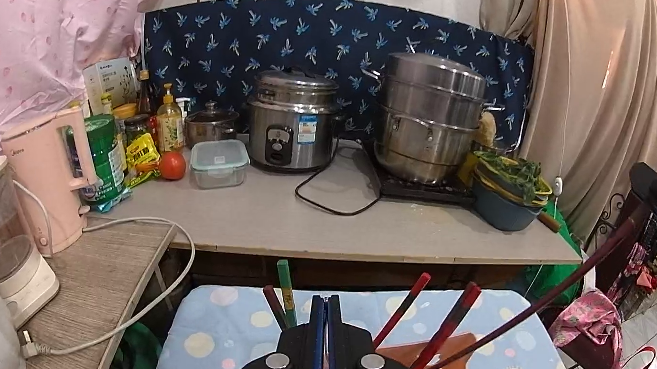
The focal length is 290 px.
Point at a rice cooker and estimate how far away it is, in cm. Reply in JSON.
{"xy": [293, 127], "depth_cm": 70.0}
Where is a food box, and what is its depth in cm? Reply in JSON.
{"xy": [218, 163], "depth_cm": 65.7}
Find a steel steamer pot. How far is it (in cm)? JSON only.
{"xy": [430, 118], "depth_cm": 62.1}
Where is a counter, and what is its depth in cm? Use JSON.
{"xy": [325, 223], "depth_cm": 61.5}
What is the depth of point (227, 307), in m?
0.453
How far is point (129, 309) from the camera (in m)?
0.334
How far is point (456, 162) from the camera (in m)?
0.699
